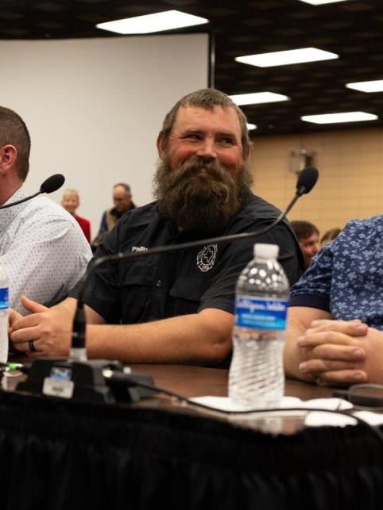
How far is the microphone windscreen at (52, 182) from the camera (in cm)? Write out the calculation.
Opposite edges: (40, 191), (64, 175)
Physical size ≈ 6.6 cm
Size in the image = sqrt((64 - 40)^2 + (191 - 175)^2) = 29 px
Focal length ≈ 900 px
Distance from the camera = focal length * physical size / size in the image = 900 * 6.6 / 29 = 204.8 cm
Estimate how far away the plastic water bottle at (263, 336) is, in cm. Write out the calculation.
Opposite edges: (264, 244), (254, 409)
Physical size ≈ 24.5 cm
Size in the image = sqrt((264 - 254)^2 + (409 - 244)^2) = 165 px
Distance from the camera = focal length * physical size / size in the image = 900 * 24.5 / 165 = 133.6 cm
